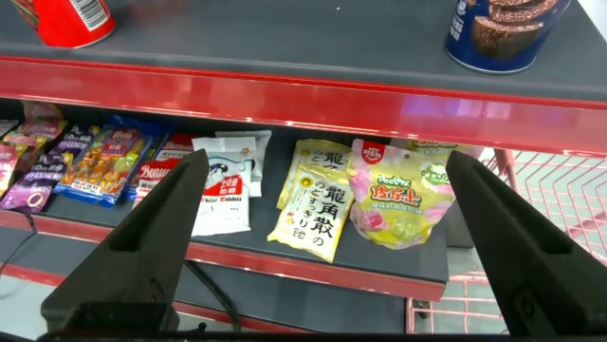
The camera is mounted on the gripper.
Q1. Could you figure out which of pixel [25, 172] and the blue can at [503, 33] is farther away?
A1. pixel [25, 172]

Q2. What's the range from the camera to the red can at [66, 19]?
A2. about 266 mm

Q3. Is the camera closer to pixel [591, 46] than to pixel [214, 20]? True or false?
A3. true

